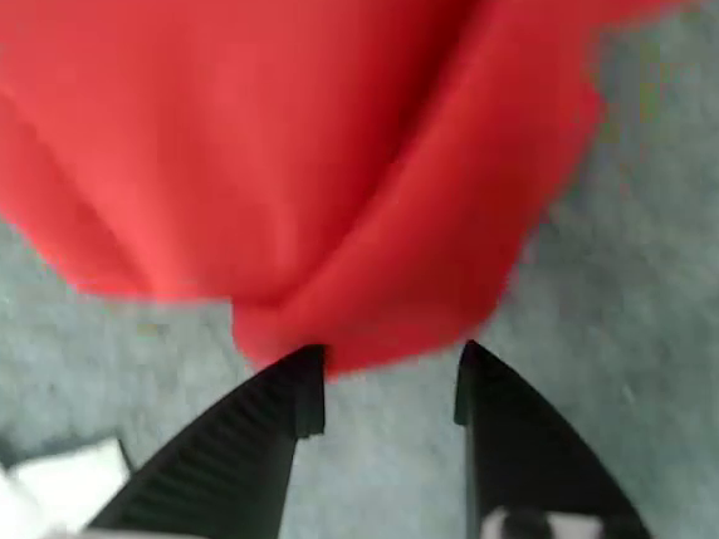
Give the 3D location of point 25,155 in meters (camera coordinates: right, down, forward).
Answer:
(-0.095, -0.033, 0.161)

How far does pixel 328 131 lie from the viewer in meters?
0.149

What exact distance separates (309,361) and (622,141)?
0.348ft

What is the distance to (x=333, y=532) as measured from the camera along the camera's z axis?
0.649ft

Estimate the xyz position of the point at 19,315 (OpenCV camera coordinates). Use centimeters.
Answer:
(-10.8, 1.5, 18.1)

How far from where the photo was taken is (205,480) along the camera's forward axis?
9.0 cm

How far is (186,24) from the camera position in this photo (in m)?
0.148

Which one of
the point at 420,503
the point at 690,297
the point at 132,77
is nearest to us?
the point at 132,77

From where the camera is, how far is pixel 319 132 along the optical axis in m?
0.148

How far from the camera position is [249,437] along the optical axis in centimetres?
10.2

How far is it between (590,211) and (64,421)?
18.1 centimetres

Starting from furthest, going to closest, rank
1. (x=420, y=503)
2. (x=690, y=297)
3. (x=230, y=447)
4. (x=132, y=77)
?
(x=420, y=503) > (x=690, y=297) > (x=132, y=77) > (x=230, y=447)

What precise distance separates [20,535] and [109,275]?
9.7 centimetres

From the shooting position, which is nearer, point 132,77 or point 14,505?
point 132,77

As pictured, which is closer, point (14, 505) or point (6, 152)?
point (6, 152)

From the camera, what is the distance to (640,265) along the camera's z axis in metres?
0.169

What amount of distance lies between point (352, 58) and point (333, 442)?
0.395 ft

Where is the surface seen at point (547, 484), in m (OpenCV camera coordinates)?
(0.028, 0.032, 0.086)

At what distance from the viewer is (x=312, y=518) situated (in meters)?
0.197

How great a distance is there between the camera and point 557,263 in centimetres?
17.0

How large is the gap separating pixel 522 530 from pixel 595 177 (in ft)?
0.381

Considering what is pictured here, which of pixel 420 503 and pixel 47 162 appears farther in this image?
pixel 420 503

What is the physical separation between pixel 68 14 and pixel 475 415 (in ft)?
0.486
